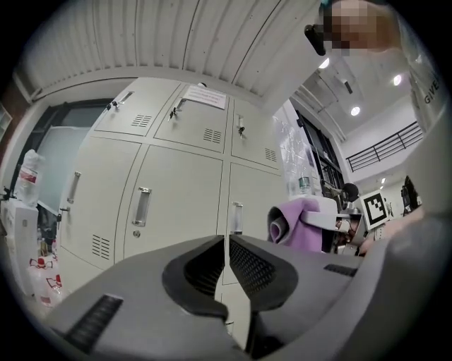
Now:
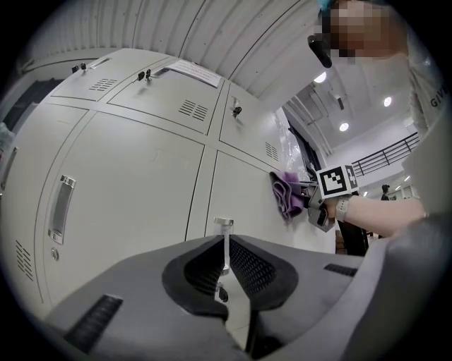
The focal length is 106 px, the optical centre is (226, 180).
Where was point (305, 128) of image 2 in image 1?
[315, 116]
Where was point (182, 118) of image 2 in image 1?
[206, 144]
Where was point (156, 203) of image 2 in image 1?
[201, 196]
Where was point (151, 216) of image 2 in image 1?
[199, 203]
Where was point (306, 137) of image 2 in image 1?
[318, 125]
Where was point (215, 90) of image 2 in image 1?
[224, 112]
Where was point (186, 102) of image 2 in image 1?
[206, 130]
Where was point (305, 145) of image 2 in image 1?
[317, 133]
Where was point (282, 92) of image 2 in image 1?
[284, 88]
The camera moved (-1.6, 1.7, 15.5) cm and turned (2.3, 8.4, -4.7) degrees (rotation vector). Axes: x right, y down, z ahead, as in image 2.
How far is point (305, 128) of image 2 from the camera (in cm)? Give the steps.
Same point in image 1: (315, 116)
Lens distortion: too large to triangulate
Depth by eye ~ 341.9 cm
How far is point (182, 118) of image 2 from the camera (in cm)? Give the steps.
Same point in image 1: (206, 144)
Lens distortion: too large to triangulate
Depth by eye ~ 21.9 cm
